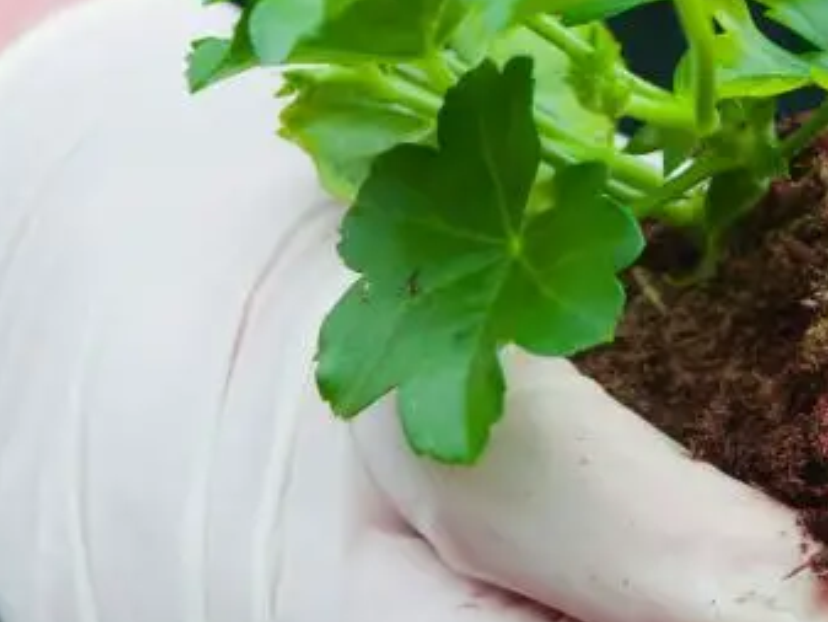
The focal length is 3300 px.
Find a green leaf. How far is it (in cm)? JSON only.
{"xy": [470, 266], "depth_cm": 37.3}
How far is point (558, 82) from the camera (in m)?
0.40
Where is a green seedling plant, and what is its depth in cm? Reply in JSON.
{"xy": [527, 11], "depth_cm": 34.7}
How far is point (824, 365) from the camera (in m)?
0.39
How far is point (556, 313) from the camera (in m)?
0.37
